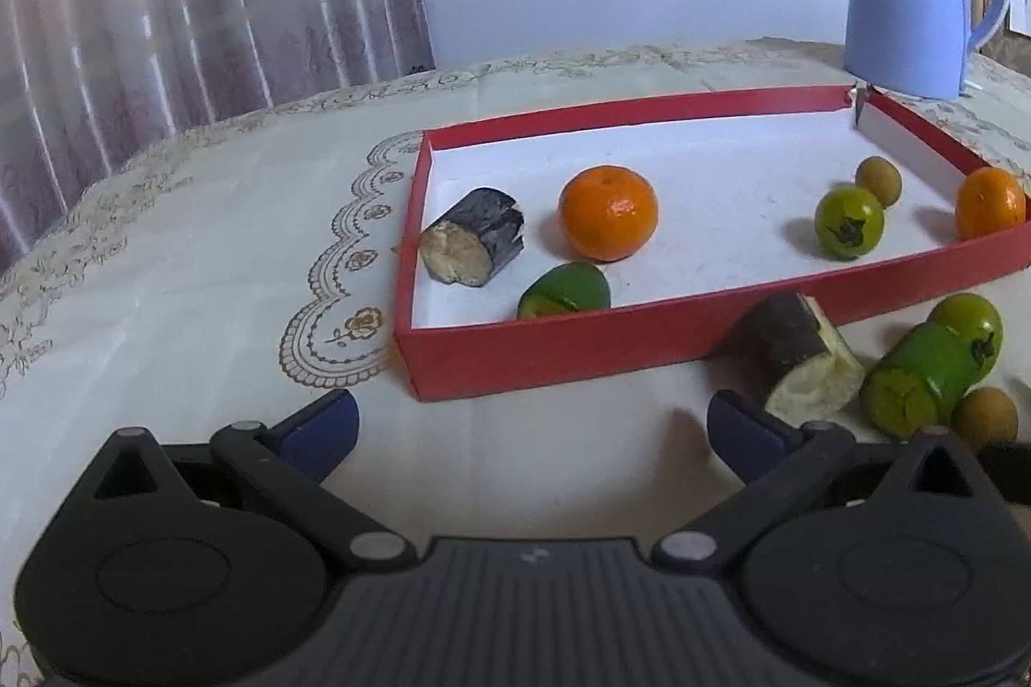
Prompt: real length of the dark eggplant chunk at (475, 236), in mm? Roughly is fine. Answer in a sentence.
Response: The longest measurement of the dark eggplant chunk at (475, 236) is around 47 millimetres.

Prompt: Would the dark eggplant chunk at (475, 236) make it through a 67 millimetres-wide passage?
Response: Yes

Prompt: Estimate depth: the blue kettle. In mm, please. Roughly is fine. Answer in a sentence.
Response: The photo places the blue kettle at a depth of 407 millimetres.

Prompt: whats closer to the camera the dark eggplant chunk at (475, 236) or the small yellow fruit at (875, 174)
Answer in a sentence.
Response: From the camera's viewpoint, the closer of the dark eggplant chunk at (475, 236) and the small yellow fruit at (875, 174) is the dark eggplant chunk.

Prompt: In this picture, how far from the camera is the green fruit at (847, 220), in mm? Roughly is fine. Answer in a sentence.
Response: The range from the camera to the green fruit at (847, 220) is 202 millimetres.

